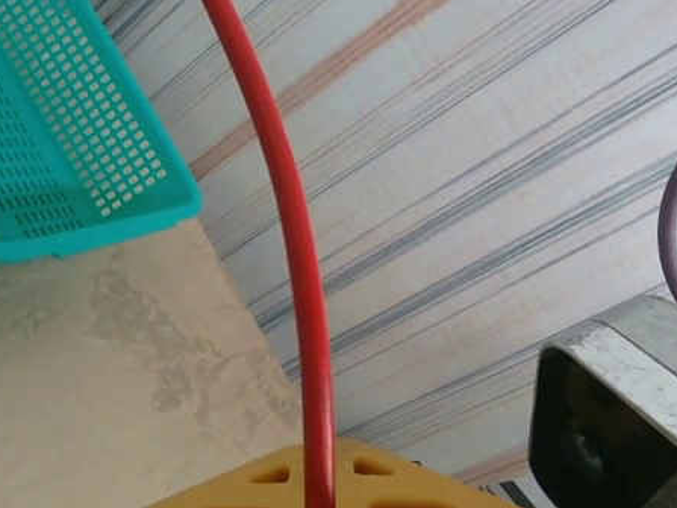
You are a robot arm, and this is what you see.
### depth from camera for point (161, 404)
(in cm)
52.5 centimeters

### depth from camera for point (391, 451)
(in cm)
77.4 centimeters

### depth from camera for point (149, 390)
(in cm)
52.1 centimeters

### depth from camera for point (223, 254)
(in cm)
80.5 centimeters

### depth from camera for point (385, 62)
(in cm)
69.8 centimeters

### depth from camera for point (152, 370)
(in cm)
53.7 centimeters

